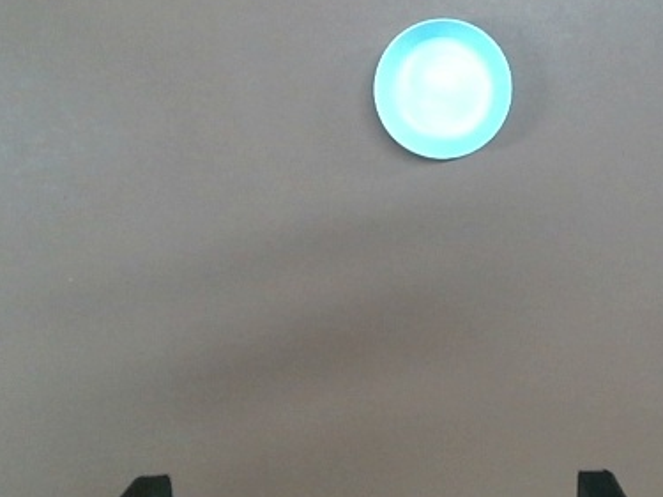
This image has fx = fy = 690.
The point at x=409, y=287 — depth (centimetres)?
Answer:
67.1
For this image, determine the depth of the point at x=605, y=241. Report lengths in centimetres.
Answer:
62.7
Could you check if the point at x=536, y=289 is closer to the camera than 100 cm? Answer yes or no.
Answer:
Yes.
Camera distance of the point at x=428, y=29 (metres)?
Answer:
0.588
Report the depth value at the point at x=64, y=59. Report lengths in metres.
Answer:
0.677
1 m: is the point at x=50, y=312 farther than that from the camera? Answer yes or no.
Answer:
No.
